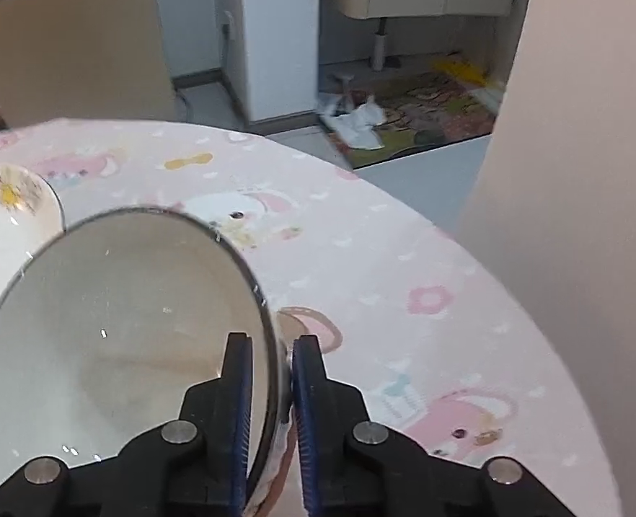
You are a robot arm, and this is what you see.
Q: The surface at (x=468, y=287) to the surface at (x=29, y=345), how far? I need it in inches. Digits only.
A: 9
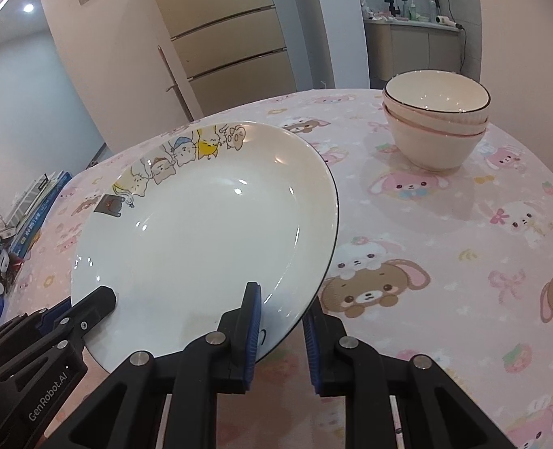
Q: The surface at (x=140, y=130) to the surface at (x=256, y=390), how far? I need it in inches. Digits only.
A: 78
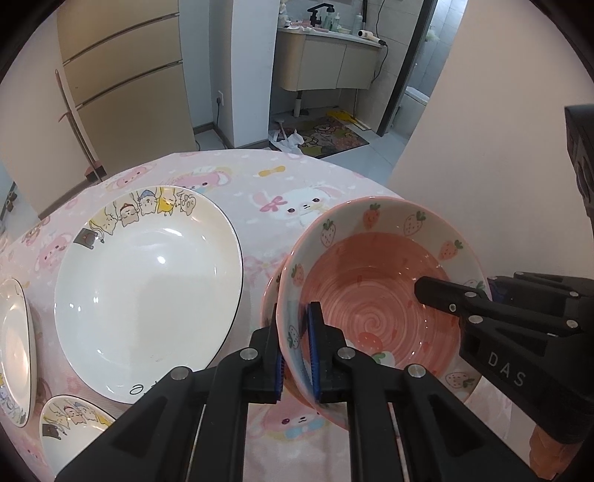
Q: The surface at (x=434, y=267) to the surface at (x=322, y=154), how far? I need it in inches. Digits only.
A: 59
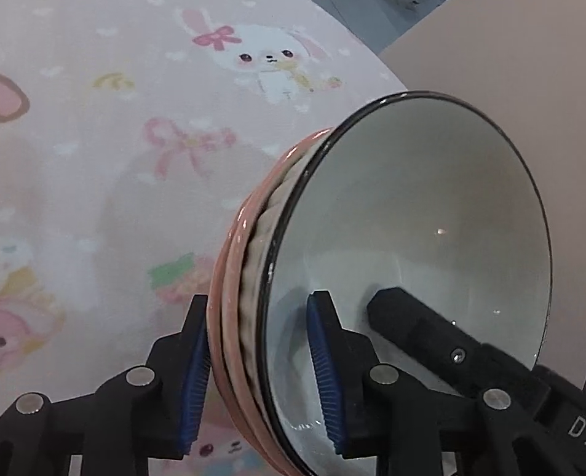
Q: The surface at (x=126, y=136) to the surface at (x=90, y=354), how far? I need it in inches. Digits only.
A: 4
